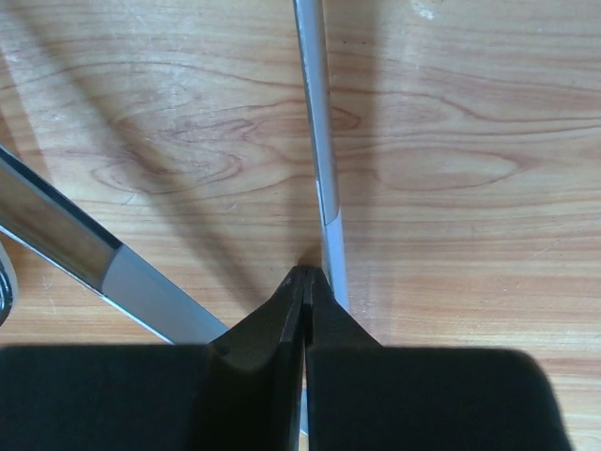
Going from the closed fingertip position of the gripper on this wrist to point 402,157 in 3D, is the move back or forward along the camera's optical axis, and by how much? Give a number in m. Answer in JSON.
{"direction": "back", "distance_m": 0.030}

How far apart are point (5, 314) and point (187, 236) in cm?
7.2

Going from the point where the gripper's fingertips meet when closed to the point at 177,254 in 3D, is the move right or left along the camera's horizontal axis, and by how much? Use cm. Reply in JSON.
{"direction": "left", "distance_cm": 4.6}

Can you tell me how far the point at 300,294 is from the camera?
113 millimetres

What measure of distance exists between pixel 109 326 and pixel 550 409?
17.7cm

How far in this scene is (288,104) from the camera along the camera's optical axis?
0.111 metres

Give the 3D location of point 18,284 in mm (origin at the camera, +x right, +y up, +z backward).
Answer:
(-107, -22, -159)

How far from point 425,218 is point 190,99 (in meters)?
0.082

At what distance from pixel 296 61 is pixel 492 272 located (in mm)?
104

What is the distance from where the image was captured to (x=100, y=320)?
0.171m

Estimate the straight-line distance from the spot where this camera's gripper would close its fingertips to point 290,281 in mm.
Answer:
25

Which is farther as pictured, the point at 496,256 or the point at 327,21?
the point at 496,256

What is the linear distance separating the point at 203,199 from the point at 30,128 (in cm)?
5.1

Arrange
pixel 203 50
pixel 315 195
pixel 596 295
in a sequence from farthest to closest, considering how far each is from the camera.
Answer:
1. pixel 596 295
2. pixel 315 195
3. pixel 203 50

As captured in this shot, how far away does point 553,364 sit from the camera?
18.4 cm

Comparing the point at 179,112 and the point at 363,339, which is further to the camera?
the point at 179,112

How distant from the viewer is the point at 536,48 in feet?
0.324

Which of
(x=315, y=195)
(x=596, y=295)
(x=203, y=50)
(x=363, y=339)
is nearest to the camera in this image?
(x=363, y=339)

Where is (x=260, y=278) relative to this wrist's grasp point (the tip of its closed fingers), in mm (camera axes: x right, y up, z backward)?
(-18, -1, -4)

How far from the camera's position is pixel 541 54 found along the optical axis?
9.9 cm

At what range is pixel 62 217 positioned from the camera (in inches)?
4.48

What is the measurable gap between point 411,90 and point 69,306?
15.3 cm

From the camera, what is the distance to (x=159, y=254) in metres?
0.147

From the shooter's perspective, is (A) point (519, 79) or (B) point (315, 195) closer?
(A) point (519, 79)

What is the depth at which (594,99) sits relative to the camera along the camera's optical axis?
10.6 cm

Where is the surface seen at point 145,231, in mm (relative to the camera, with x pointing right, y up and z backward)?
(-53, -2, -141)

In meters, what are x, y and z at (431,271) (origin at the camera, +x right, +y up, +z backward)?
(0.049, -0.017, -0.148)
